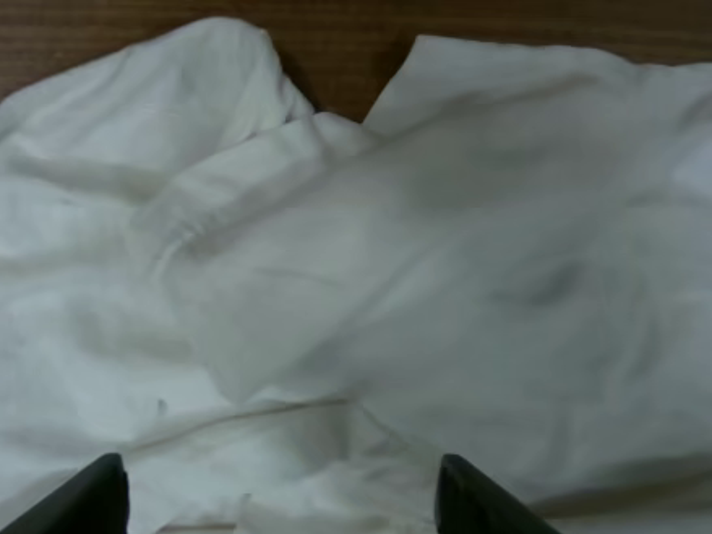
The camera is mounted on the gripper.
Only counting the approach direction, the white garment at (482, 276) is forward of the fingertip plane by 12.6 cm.
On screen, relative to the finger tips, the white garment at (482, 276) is higher.
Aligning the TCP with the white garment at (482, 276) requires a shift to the right.
